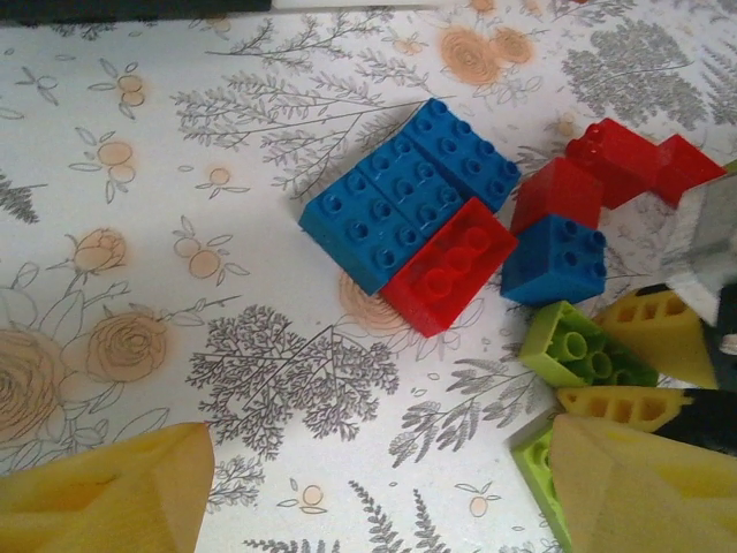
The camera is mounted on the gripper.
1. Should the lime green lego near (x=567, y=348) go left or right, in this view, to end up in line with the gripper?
left
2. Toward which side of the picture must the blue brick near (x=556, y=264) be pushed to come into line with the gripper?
left
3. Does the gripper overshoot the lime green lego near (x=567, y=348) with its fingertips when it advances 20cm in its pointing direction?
yes
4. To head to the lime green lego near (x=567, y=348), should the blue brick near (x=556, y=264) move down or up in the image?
down
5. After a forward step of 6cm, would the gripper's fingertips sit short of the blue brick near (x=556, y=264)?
yes
